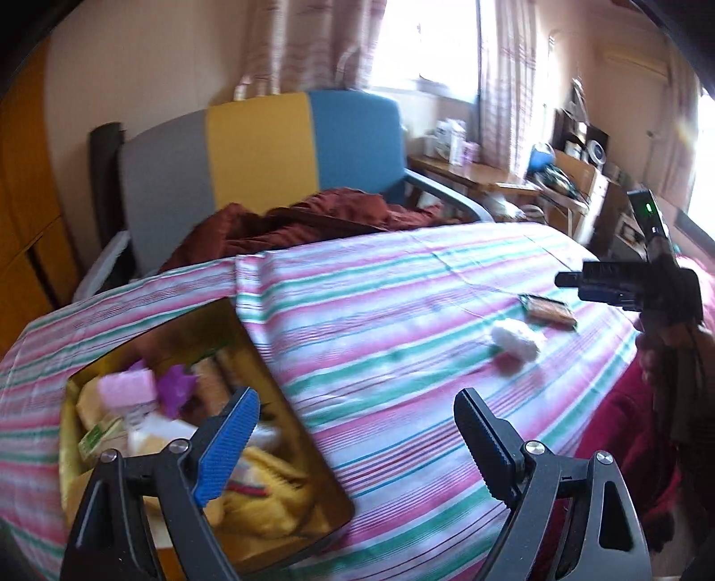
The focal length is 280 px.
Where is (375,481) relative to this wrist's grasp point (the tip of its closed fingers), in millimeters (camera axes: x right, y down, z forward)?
(17, 109, 71)

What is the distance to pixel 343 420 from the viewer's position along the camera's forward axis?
0.816 ft

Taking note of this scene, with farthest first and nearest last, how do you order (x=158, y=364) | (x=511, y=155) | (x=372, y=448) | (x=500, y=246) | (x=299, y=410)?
(x=511, y=155), (x=500, y=246), (x=158, y=364), (x=299, y=410), (x=372, y=448)

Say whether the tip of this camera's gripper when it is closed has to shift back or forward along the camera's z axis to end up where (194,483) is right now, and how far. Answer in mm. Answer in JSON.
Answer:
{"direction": "back", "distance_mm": 73}

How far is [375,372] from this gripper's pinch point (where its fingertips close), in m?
0.170

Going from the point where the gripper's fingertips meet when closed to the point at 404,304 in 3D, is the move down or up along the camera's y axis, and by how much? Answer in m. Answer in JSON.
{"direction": "up", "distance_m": 0.047}

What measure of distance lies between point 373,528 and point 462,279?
39.7 centimetres

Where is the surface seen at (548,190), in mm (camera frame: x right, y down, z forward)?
(1272, -807, 1341)

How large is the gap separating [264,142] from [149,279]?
0.645m

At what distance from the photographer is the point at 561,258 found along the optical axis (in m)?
0.535

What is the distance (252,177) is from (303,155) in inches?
7.82

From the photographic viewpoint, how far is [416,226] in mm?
617

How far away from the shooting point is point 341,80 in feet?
2.748

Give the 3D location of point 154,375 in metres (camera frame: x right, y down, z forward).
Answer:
(-0.250, 0.078, 0.269)

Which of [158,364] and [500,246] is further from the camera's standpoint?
[500,246]

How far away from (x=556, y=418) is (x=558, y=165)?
2.290 m

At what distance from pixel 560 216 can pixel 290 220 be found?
81.30 inches

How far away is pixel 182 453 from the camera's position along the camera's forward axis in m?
0.065

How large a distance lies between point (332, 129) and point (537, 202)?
149.2 cm

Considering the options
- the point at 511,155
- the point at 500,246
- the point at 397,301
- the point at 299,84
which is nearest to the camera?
the point at 397,301

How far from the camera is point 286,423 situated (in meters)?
0.232

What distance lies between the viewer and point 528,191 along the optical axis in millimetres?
1013

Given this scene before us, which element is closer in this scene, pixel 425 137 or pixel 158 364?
pixel 158 364

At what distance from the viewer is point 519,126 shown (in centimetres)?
111.2

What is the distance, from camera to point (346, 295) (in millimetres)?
398

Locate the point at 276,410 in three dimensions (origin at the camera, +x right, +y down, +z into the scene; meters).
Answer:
(-0.078, 0.096, 0.252)

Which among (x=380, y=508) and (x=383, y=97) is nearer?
(x=380, y=508)
